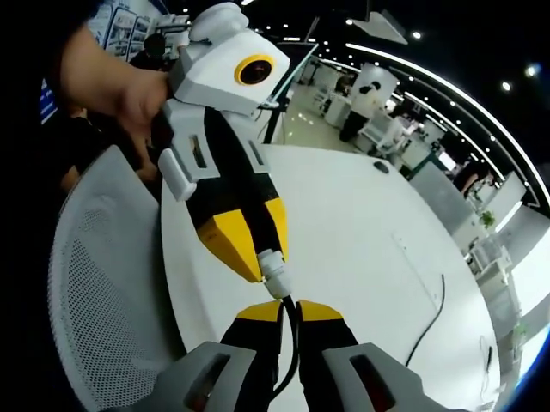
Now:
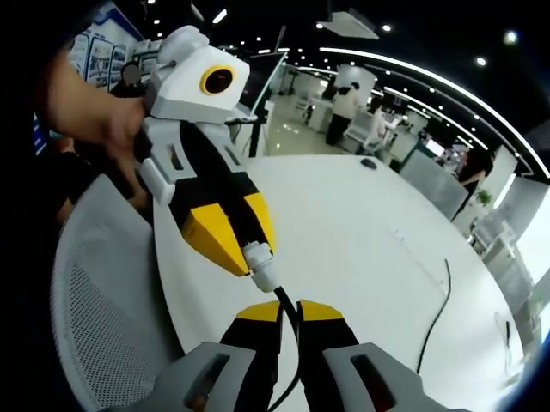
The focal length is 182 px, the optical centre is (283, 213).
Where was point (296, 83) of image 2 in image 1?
[317, 74]
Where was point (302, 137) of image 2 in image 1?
[316, 129]
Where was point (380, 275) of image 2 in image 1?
[379, 281]
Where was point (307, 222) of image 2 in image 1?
[316, 219]
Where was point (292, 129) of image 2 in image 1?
[307, 119]
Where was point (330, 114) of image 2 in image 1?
[347, 110]
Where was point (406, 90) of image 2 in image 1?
[426, 99]
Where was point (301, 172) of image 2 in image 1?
[315, 166]
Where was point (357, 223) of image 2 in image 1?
[364, 226]
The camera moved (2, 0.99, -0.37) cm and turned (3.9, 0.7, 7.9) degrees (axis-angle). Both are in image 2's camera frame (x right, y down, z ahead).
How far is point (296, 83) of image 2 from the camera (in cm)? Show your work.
In image 1: (317, 74)
Lens distortion: too large to triangulate
Estimated depth ≈ 467.3 cm
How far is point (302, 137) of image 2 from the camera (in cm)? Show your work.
In image 1: (316, 129)
Lens distortion: too large to triangulate
Estimated depth ≈ 334.9 cm
